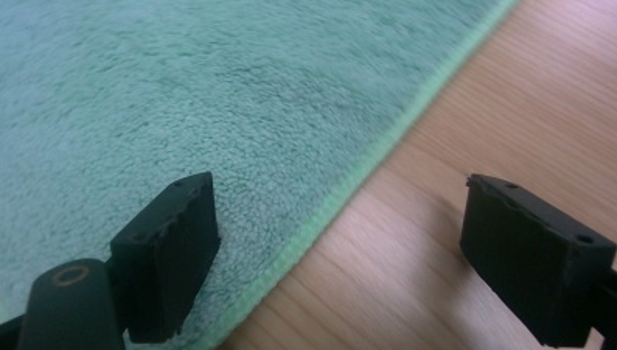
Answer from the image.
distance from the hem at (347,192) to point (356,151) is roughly 1.5 cm
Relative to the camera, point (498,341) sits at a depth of 9.6 cm.
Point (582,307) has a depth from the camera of 6.1 cm.
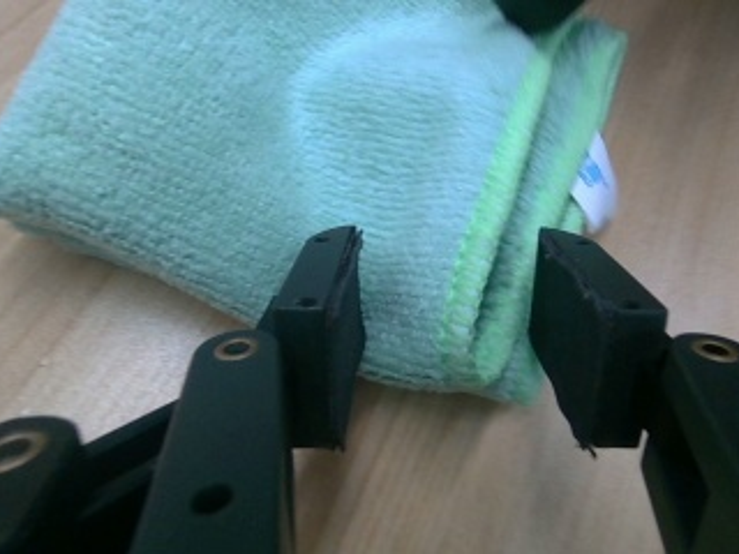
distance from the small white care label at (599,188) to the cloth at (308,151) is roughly 7.3 cm
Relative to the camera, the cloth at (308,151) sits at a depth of 11.8 cm.
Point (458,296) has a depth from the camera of 9.9 cm.
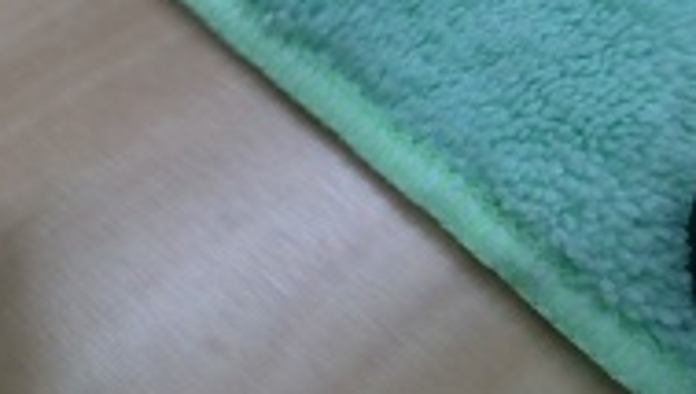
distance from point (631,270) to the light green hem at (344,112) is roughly 3.7 cm
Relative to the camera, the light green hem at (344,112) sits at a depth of 10.0 cm.
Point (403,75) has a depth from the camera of 10.0 cm.
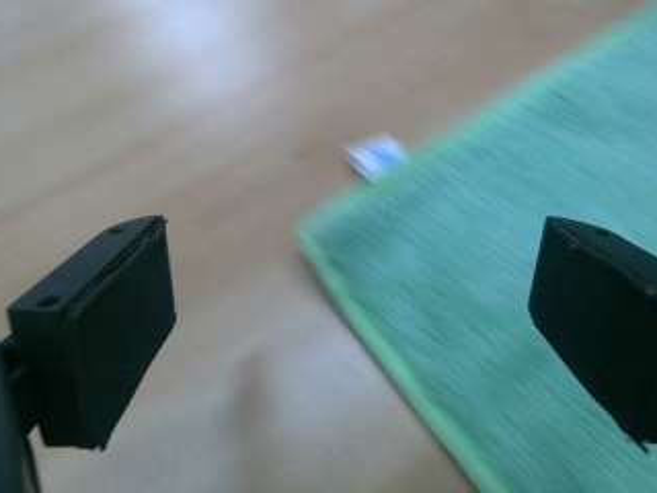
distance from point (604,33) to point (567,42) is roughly 1.8 cm
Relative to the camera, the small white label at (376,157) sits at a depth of 17.6 cm.
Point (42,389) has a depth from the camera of 6.7 cm.
